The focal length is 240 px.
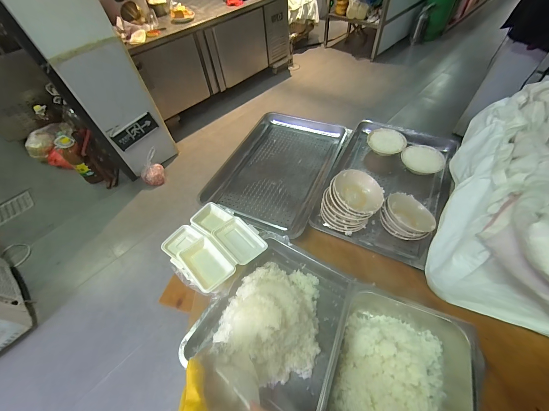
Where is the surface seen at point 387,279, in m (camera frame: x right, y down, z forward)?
(0.326, 0.213, 0.695)

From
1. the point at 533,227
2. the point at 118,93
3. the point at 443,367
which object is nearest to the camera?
the point at 533,227

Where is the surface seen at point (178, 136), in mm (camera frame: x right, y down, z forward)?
(-979, -709, 2471)

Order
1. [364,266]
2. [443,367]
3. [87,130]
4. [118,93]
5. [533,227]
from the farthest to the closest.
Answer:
[87,130], [118,93], [364,266], [443,367], [533,227]

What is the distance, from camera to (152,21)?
201.0cm

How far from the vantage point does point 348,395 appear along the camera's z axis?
520 mm

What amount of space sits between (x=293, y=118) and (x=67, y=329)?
172.2cm

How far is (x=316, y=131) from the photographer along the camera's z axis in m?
1.113

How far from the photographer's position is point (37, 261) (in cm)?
173.0

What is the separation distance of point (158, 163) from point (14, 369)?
1552 millimetres

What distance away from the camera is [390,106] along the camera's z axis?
247.5 centimetres

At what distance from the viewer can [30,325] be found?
1439mm

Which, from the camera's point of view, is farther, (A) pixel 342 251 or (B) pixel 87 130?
(B) pixel 87 130

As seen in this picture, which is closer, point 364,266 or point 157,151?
point 364,266

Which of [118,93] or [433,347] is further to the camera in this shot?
[118,93]

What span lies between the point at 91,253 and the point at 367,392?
192.7 cm

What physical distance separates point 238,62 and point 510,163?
2.630 meters

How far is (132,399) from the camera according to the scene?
119.7 centimetres

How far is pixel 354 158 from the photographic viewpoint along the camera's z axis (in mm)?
974

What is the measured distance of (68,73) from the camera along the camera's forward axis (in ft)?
4.685

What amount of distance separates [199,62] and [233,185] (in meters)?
1.946

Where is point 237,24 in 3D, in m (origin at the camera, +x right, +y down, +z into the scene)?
(-0.354, -1.741, 2.316)

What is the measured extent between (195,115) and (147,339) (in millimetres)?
2075
